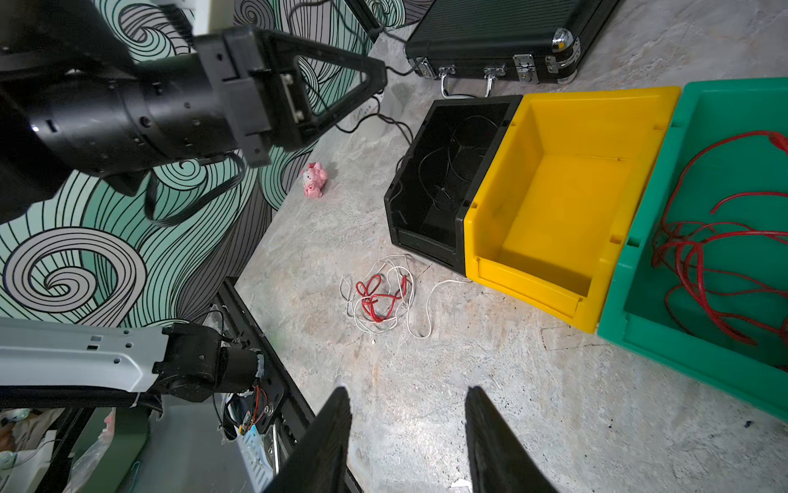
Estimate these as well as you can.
Q1. Before the grasp: does the yellow bin near x=551, y=213 fit within a 200 millimetres grip aperture?
[A] No
[B] Yes
A1. [B] Yes

Q2. I need to know which of the pink toy near x=316, y=177 and the black plastic bin near x=439, y=177 is farther from the camera.
[A] the pink toy
[B] the black plastic bin
A2. [A] the pink toy

Q3. distance camera the yellow bin near x=551, y=213
[A] 479 millimetres
[B] 297 millimetres
A3. [B] 297 millimetres

